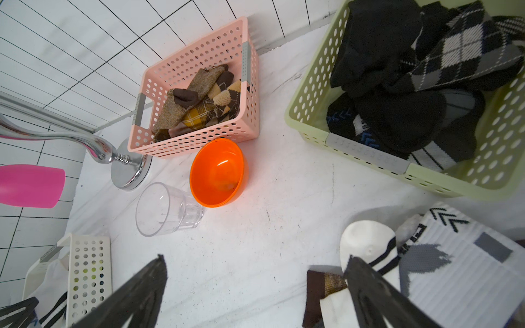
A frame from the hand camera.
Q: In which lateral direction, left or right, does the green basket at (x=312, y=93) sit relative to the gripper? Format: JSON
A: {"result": "right"}
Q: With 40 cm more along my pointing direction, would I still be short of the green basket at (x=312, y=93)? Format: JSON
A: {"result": false}
